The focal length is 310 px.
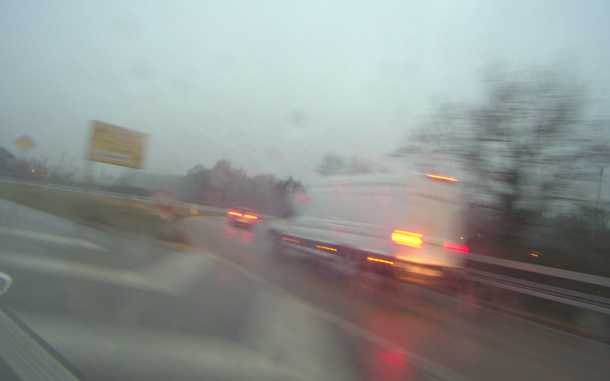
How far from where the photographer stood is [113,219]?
34.7 ft

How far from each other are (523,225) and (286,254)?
12.7 metres

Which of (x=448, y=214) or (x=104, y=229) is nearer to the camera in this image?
(x=448, y=214)

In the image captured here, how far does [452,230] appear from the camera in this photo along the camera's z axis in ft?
22.4

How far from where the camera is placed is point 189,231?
9760 mm

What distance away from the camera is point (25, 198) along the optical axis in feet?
47.5

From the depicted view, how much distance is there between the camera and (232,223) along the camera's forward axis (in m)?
22.3

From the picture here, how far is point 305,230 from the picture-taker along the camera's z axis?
962 centimetres

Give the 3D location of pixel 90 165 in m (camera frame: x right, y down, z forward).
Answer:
(-9.69, -1.44, 14.09)

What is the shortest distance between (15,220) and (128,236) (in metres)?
9.82

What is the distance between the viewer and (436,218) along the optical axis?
6.50 meters

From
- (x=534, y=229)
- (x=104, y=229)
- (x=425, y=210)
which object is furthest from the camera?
(x=534, y=229)

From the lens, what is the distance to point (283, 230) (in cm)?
1079

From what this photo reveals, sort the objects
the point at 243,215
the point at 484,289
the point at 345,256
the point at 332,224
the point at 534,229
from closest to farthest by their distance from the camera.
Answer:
the point at 345,256 → the point at 332,224 → the point at 484,289 → the point at 534,229 → the point at 243,215

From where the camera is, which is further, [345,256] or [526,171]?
[526,171]

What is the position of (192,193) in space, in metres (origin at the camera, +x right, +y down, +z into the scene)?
(-3.58, -0.17, 9.83)

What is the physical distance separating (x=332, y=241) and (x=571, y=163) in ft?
39.3

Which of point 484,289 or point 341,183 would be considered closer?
point 341,183

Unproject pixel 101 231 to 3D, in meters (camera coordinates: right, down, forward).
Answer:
(-6.33, 0.98, 9.68)

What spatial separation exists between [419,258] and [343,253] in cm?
219

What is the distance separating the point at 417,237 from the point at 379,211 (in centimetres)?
119

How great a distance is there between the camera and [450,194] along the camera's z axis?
22.2ft

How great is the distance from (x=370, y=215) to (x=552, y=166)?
10.0 metres
